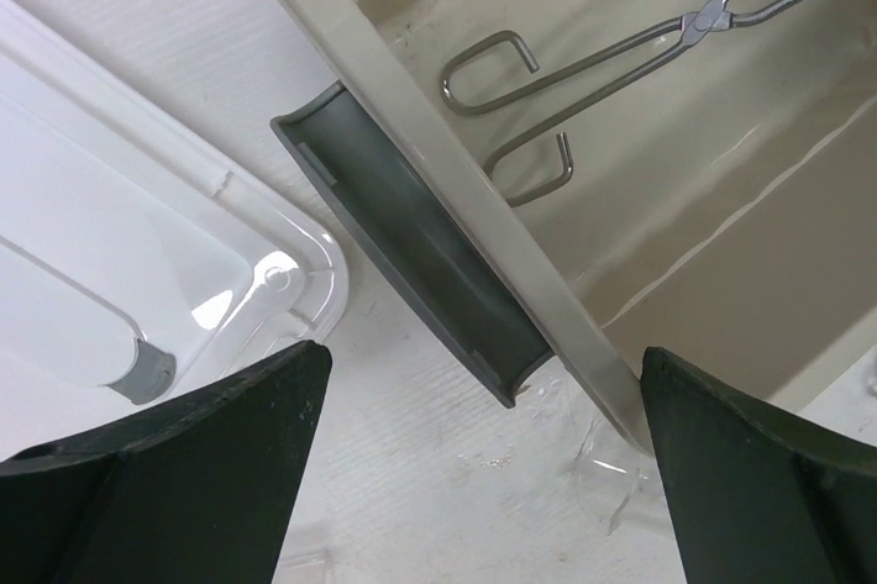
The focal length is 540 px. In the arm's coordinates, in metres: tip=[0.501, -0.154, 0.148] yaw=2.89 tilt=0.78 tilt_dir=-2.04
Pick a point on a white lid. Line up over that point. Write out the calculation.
White lid: pixel (162, 273)
Where the gripper would land: (481, 356)
Gap right in the image ~ -0.130 m
Gap up in the image ~ 0.013 m
Image right, in the arm's axes = (cos(yaw), sin(yaw)) = (cos(2.89), sin(2.89)) = (-0.969, 0.249)
Image up, in the arm's axes = (-sin(yaw), cos(yaw)) = (-0.249, -0.969)
Move = gap right * image right + gap up * image up = -0.130 * (-0.969, 0.249) + 0.013 * (-0.249, -0.969) = (0.123, -0.045) m
Goal = tip + move = (0.501, -0.154) + (0.123, -0.045) = (0.624, -0.199) m
Length of the move = sqrt(0.123**2 + (-0.045)**2) = 0.131 m
Already lined up (within 0.02 m)? 0.131 >= 0.02, so no
